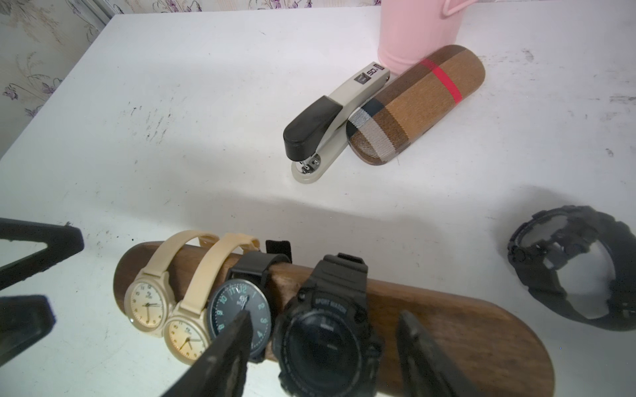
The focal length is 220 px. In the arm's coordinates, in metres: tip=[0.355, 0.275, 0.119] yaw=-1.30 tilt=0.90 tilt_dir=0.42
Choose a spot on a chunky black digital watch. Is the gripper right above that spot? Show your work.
Chunky black digital watch: pixel (557, 252)
Going straight down, the gripper lands at: (325, 322)
Offset right in the image ≈ 0.146 m
Offset up in the image ≈ 0.038 m
Image right, in the arm's axes = (cos(yaw), sin(yaw)) = (cos(-1.30), sin(-1.30)) = (0.267, -0.964)
Image up, in the arm's axes = (-sin(yaw), cos(yaw)) = (0.964, 0.267)
Move = offset right × image right + offset up × image up = 0.146 × (0.267, -0.964) + 0.038 × (0.964, 0.267) = (0.076, -0.131) m
New position = tip + move = (0.355, 0.275) + (0.076, -0.131) = (0.431, 0.144) m
Distance to move = √(0.076² + (-0.131)²) = 0.151 m
Lined up (within 0.02 m)? 0.151 ≥ 0.02, so no
